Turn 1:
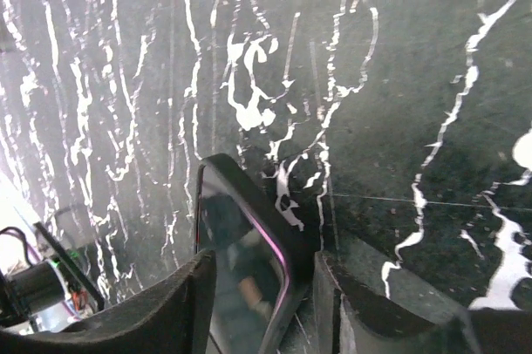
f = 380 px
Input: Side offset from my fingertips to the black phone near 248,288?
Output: 1cm left
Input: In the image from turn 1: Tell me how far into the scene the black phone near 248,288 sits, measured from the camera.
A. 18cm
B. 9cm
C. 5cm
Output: A.
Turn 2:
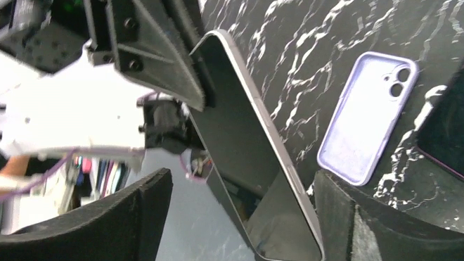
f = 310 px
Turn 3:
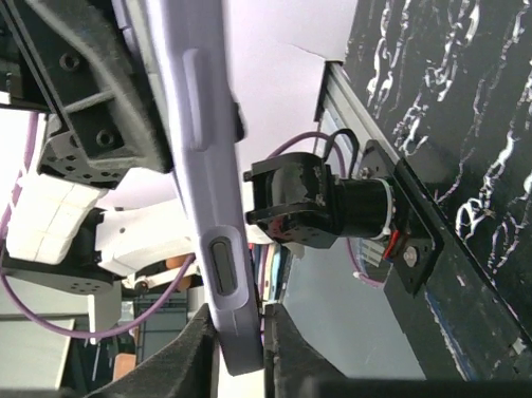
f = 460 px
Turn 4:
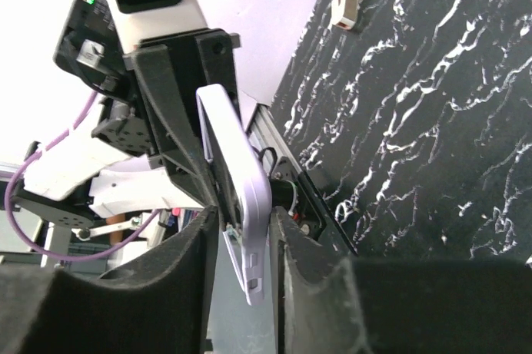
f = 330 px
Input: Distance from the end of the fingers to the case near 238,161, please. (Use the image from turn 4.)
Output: 3cm
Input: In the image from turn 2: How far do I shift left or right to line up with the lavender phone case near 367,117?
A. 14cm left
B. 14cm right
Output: B.
